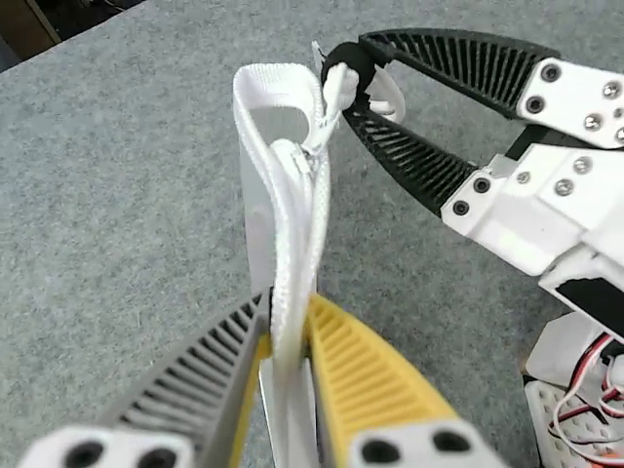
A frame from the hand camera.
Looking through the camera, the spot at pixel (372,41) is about 192 mm away.
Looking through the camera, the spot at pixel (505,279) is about 347 mm away.
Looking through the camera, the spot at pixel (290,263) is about 121 mm away.
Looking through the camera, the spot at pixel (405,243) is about 363 mm away.
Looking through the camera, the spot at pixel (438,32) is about 185 mm away.
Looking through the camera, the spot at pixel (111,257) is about 366 mm away.
